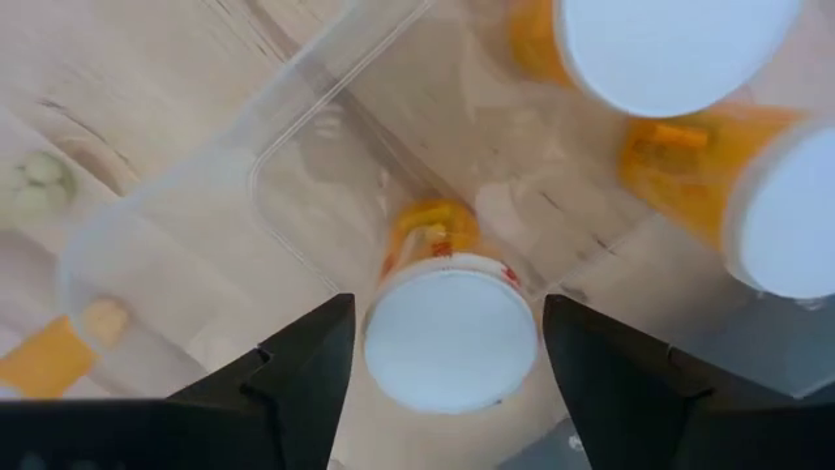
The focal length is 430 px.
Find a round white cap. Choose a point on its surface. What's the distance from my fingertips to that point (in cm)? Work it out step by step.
Where the fingertips would meet: at (456, 310), depth ≈ 10.9 cm
Round white cap: at (450, 333), depth ≈ 10.4 cm
Forward = object depth - fingertip depth = 10.4 - 10.9 = -0.5 cm
Right of the fingertips ≈ -0.2 cm
Down from the fingertips ≈ 0.5 cm
Total distance = sqrt(forward^2 + right^2 + down^2) = sqrt((-0.5)^2 + (-0.2)^2 + 0.5^2) = 0.7 cm
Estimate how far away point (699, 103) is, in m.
0.086
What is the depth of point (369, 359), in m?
0.107
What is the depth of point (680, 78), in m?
0.084
